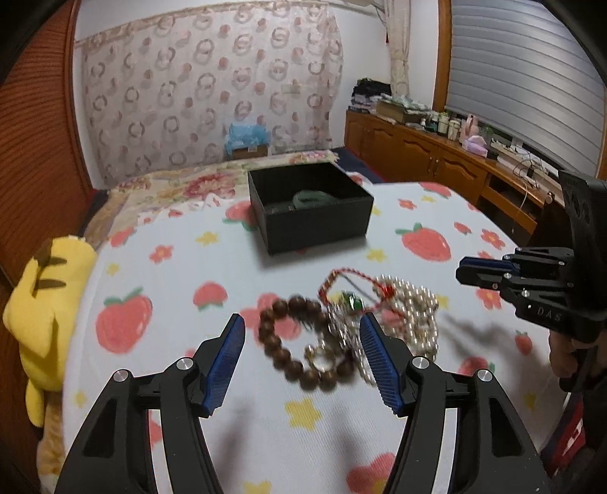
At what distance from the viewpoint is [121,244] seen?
10.72 inches

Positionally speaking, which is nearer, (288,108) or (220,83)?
(220,83)

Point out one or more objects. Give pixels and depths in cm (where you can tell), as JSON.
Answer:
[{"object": "green bangle", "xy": [312, 198]}, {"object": "wooden bead bracelet", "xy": [299, 342]}, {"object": "strawberry-print cloth", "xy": [166, 288], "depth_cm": 22.1}, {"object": "yellow plush", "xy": [45, 300]}]

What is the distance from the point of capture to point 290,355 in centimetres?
17.0

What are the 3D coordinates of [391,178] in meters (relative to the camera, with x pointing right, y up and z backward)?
(0.708, 0.647, -1.712)

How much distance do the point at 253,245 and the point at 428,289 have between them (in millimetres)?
204

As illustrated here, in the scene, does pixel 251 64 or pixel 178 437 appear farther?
pixel 251 64

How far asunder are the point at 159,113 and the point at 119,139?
0.427m

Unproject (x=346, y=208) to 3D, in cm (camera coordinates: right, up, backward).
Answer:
(4.7, 5.5, -25.1)

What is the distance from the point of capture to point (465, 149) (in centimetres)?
109.1

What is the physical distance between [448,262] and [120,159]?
2.313m

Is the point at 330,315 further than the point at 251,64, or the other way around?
the point at 251,64

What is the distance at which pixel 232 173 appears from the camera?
3.741 feet

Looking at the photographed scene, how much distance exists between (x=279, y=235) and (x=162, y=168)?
2036 millimetres

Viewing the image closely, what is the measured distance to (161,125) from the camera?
1.445 m

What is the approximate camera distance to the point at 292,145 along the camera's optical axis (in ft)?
6.587

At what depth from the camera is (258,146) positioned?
174.6cm

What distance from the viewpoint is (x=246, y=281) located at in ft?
0.768
